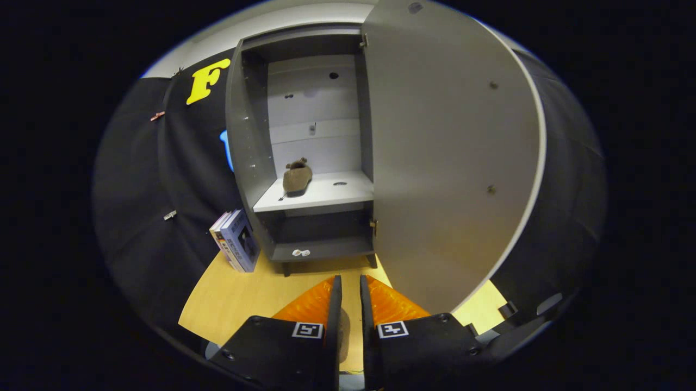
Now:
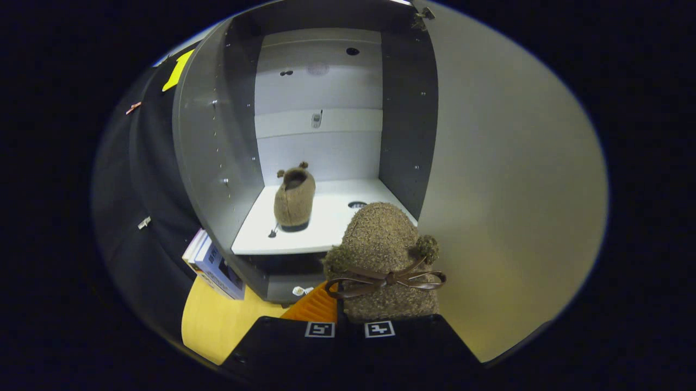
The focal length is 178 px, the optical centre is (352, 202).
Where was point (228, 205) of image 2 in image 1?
[253, 181]
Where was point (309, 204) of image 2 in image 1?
[306, 179]
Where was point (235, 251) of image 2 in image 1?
[255, 209]
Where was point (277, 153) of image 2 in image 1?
[285, 154]
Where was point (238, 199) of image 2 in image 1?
[260, 180]
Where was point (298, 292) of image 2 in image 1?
[297, 254]
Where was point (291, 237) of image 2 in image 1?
[293, 199]
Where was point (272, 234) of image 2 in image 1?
[280, 199]
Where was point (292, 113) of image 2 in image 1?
[295, 125]
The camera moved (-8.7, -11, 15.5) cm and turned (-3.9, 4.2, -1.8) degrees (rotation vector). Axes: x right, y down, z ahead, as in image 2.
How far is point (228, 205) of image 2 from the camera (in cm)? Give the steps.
Match in image 1: (253, 181)
Lens distortion: too large to triangulate
Depth ≈ 25.6 cm
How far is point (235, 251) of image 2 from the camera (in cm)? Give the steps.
Match in image 1: (255, 209)
Lens distortion: too large to triangulate
Depth ≈ 24.5 cm
